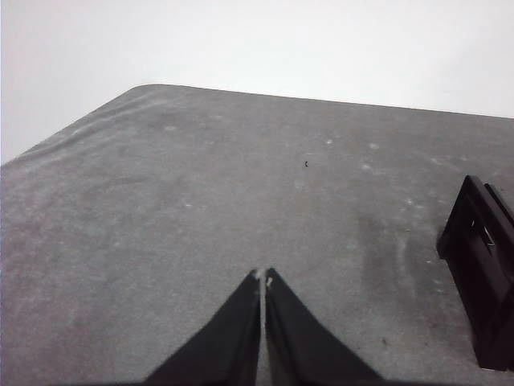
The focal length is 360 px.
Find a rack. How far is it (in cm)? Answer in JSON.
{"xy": [482, 266], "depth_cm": 26.0}
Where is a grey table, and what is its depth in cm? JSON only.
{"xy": [201, 202], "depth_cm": 38.8}
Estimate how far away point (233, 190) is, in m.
0.41
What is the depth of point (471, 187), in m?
0.29
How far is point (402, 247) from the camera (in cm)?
34.0
